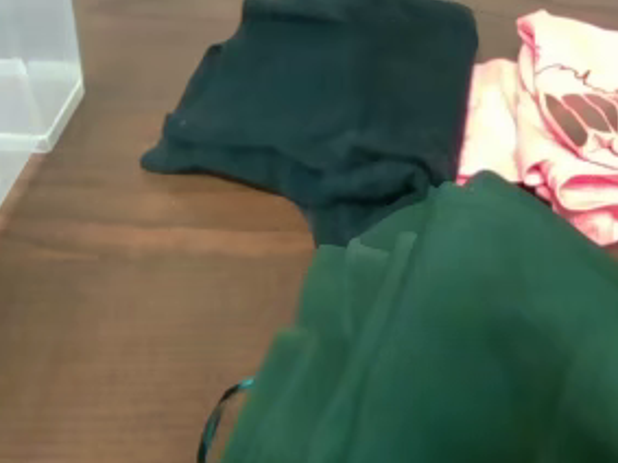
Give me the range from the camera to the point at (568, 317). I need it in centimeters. approx. 20.2 cm
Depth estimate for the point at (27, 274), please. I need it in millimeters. approx. 317 mm
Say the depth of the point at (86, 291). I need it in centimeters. approx. 30.9 cm
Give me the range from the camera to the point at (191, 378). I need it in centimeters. approx. 27.3 cm
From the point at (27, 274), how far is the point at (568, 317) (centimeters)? approx. 22.9 cm
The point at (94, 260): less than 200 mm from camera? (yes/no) no
